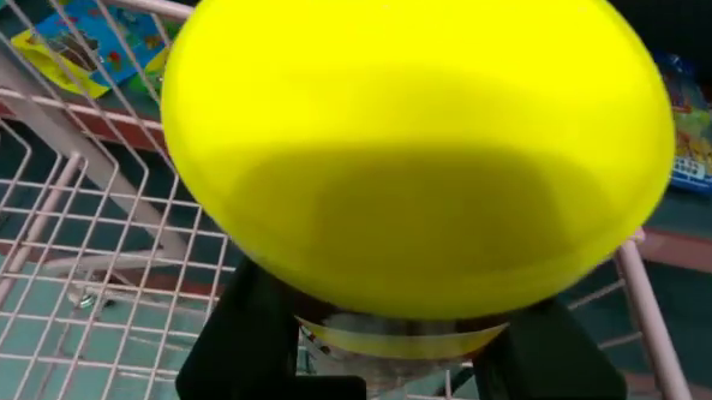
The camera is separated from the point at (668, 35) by 56.4cm.
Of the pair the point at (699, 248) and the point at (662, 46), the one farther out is the point at (662, 46).
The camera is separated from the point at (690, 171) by 44.9cm.
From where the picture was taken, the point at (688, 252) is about 45.6cm away.
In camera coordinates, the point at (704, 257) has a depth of 45.9cm.
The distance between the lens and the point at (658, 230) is 44.6cm.
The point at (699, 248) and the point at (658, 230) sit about 5.4cm from each other.
